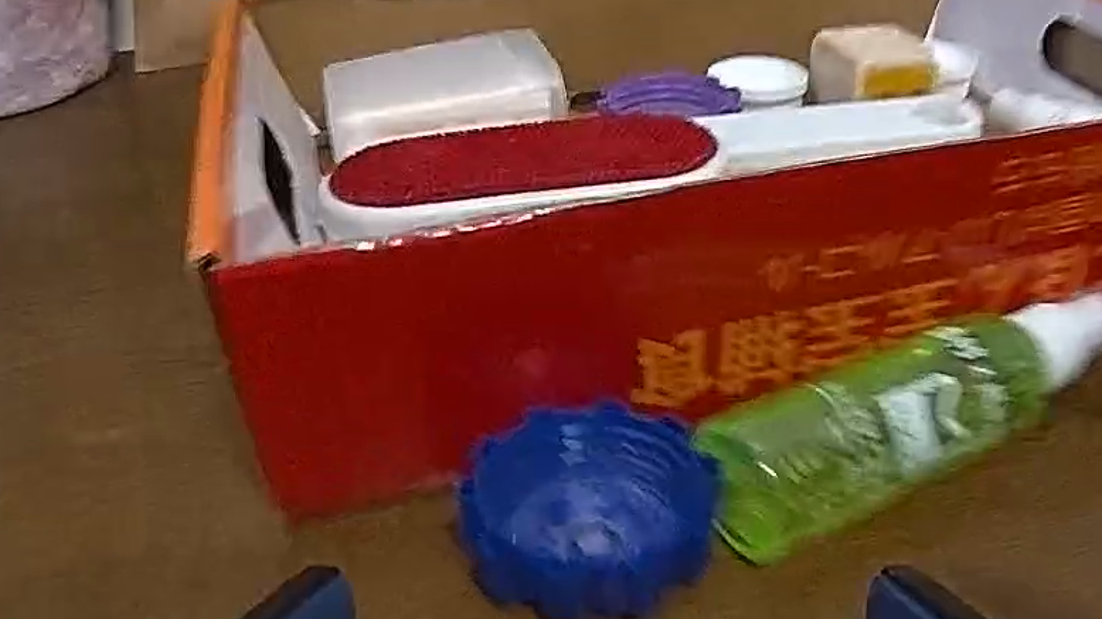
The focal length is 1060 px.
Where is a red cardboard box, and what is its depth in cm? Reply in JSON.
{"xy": [618, 315], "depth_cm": 23.1}
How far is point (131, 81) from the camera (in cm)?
52.8
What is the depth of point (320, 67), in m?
0.405
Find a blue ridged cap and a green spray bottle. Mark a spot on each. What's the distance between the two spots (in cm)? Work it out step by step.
Blue ridged cap: pixel (588, 510), depth ≈ 20.9 cm
Green spray bottle: pixel (890, 419), depth ≈ 22.0 cm
Difference in the image plane ≈ 6.6 cm
Depth difference = 22.0 - 20.9 = 1.1 cm
Total distance = sqrt(difference in the image plane^2 + depth difference^2) = sqrt(6.6^2 + 1.1^2) = 6.7 cm
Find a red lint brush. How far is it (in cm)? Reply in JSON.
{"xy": [517, 162], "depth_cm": 33.3}
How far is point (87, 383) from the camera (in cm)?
29.0
